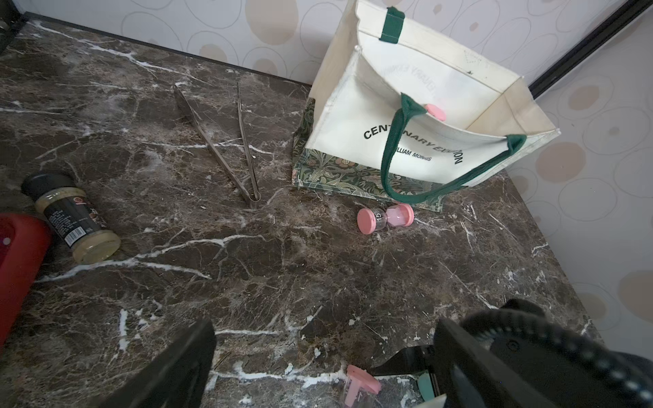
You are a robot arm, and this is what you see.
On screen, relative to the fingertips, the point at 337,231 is higher.
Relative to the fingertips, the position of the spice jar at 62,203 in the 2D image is higher.
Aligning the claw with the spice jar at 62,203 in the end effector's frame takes 11.1 inches left and 0.9 inches down.
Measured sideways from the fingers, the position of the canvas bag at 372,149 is 3.0 inches right.
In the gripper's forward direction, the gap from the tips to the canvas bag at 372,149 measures 11.2 inches.
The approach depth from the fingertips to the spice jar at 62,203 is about 6.3 inches.
